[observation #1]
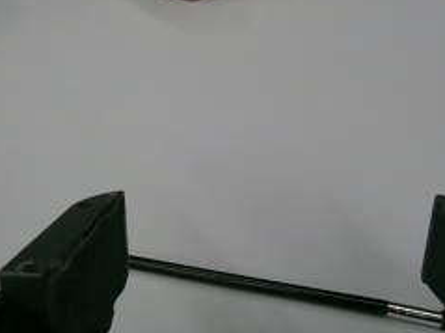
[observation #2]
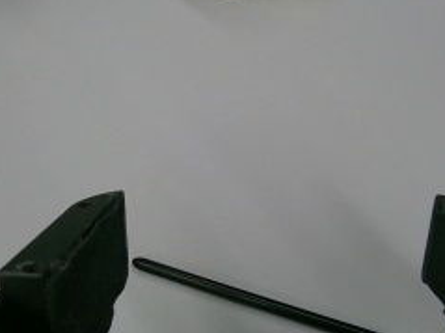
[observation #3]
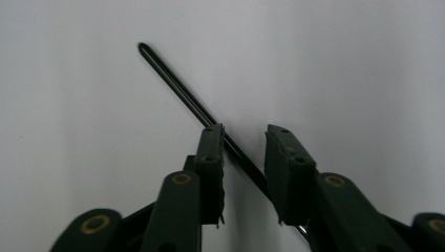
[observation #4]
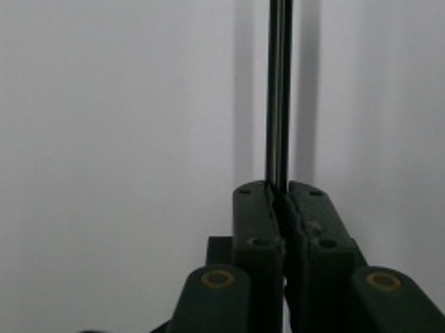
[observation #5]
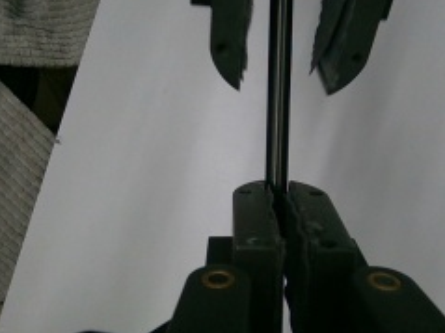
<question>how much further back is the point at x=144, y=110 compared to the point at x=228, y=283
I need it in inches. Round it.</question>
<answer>5 in</answer>
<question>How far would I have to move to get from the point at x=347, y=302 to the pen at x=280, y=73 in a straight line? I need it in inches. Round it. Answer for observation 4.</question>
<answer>2 in</answer>
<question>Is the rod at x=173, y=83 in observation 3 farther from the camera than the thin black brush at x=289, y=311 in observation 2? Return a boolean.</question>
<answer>False</answer>
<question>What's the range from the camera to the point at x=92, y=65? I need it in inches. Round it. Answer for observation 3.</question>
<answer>5 in</answer>
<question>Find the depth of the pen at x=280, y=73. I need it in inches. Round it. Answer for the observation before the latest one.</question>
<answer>4 in</answer>
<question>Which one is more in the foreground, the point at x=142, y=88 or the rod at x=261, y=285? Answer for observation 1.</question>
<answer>The rod at x=261, y=285</answer>
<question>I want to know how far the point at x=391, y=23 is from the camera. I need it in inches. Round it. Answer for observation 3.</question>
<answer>5 in</answer>
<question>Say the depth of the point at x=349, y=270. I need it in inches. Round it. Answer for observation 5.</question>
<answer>3 in</answer>
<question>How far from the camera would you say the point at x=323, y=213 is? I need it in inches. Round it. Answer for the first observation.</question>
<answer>7 in</answer>
